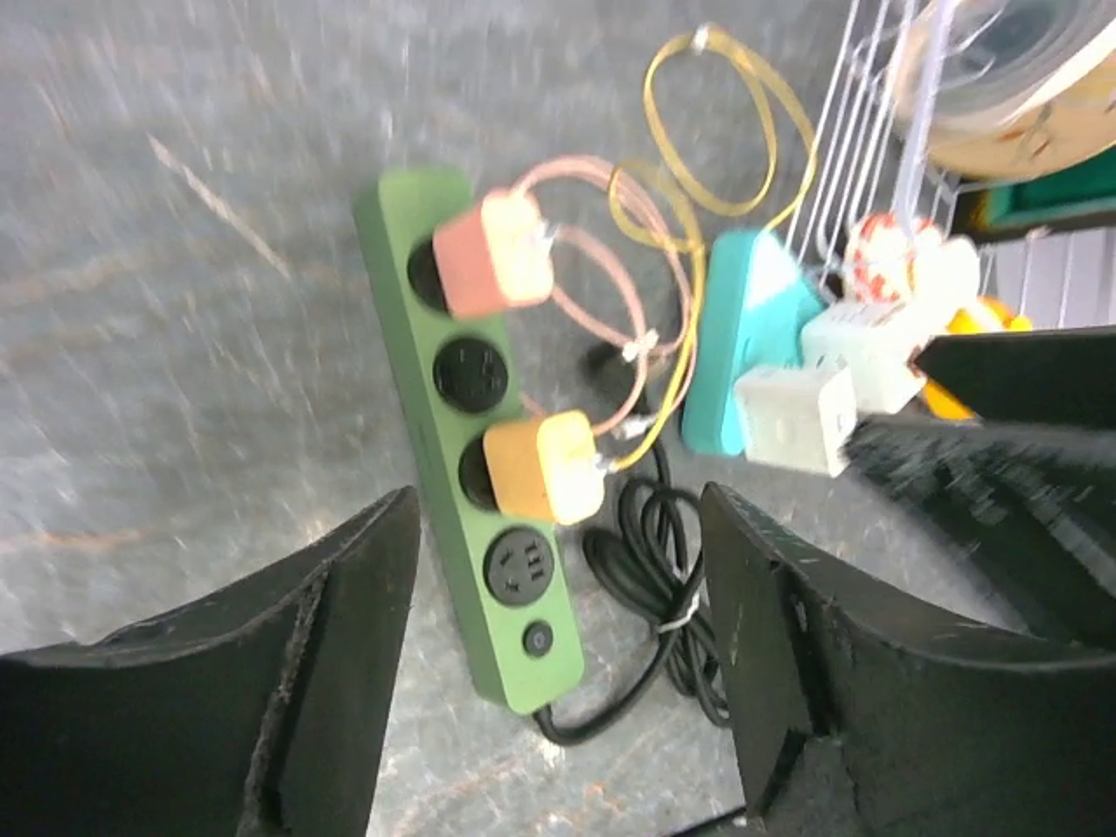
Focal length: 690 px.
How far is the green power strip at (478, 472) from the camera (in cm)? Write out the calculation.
Physical span: about 24.7 cm
Edges: (404, 169), (537, 708)
Apparent span = sqrt((537 - 404)^2 + (708 - 169)^2) = 555 px
Distance = focal length * physical span / apparent span = 690 * 24.7 / 555 = 30.7 cm
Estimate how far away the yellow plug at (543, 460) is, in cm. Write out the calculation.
Physical span: about 4.4 cm
Edges: (535, 416), (555, 523)
Apparent span = sqrt((555 - 535)^2 + (523 - 416)^2) = 109 px
Distance = focal length * physical span / apparent span = 690 * 4.4 / 109 = 27.9 cm
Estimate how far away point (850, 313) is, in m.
0.425
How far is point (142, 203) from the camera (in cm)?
25.9
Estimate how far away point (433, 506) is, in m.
0.313
